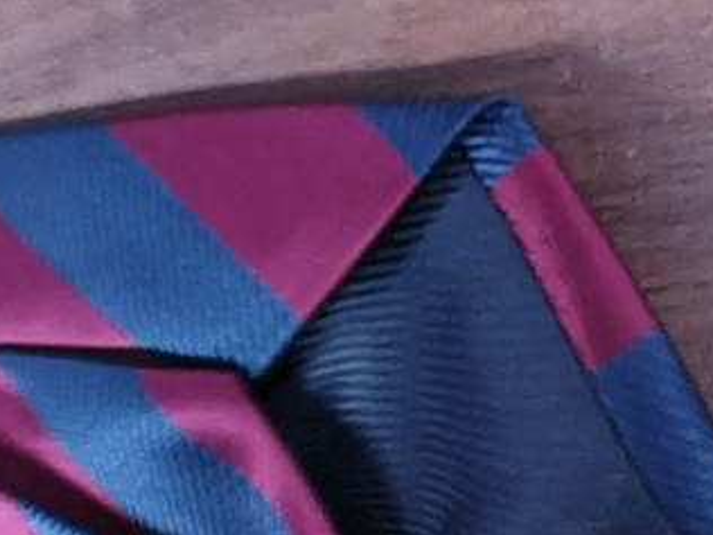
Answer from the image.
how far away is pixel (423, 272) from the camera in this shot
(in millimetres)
about 87 millimeters
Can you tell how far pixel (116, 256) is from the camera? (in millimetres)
about 94 millimeters
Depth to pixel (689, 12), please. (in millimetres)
about 77 millimeters
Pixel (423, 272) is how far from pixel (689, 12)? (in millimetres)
about 43 millimeters
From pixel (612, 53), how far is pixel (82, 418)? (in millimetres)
about 81 millimeters
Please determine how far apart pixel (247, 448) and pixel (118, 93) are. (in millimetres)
about 48 millimeters
